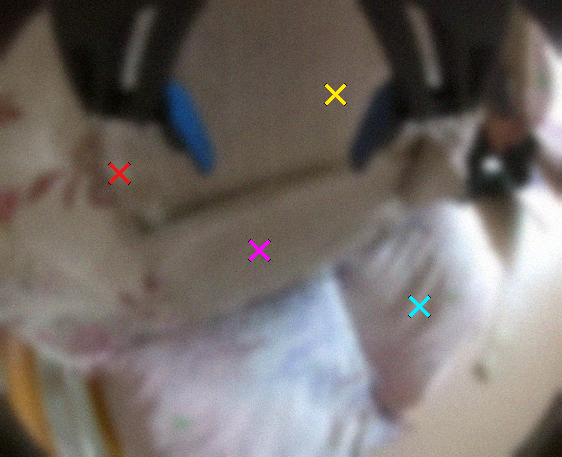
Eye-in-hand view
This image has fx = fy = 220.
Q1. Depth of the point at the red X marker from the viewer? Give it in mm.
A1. The estimated depth of the point at the red X marker from the camera is 95 mm.

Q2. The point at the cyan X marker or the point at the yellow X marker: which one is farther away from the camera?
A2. Looking at the point at the cyan X marker and the point at the yellow X marker, the one further back is the point at the cyan X marker.

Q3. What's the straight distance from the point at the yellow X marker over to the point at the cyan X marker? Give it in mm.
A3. As the crow flies, the point at the yellow X marker to the point at the cyan X marker is 355 mm.

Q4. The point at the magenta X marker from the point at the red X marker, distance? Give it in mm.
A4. The direct distance between the point at the magenta X marker and the point at the red X marker works out to 151 mm.

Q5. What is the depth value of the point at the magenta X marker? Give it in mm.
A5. Relative to the camera, the point at the magenta X marker sits at a depth of 218 mm.

